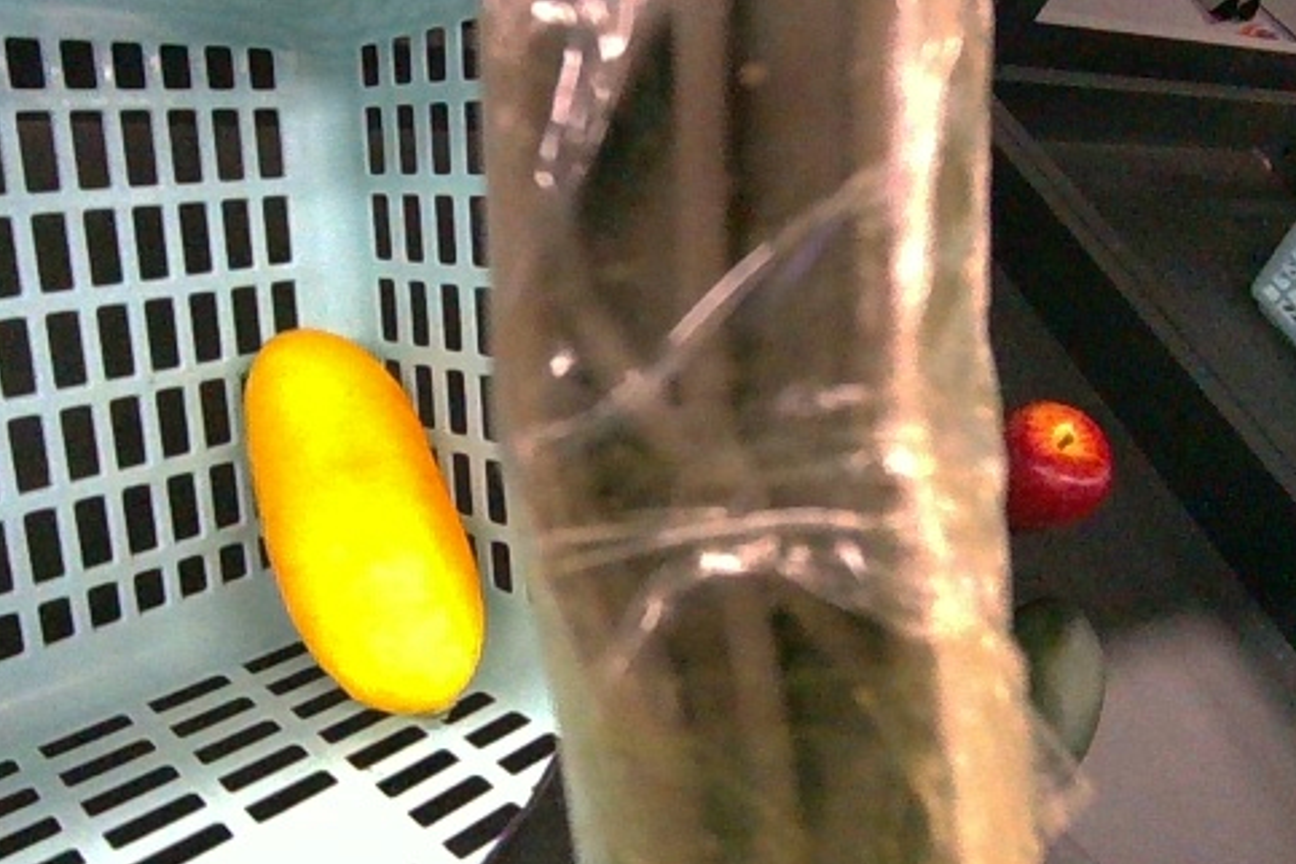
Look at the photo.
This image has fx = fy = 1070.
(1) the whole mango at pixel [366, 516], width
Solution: Around 5.5 centimeters across.
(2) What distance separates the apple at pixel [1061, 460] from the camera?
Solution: I'd estimate 67.3 centimeters.
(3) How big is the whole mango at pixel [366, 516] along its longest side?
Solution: Somewhere around 12.4 centimeters.
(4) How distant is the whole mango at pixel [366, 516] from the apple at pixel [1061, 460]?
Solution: They're about 50.1 centimeters apart.
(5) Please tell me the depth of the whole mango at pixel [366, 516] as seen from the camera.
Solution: I'd estimate 31.0 centimeters.
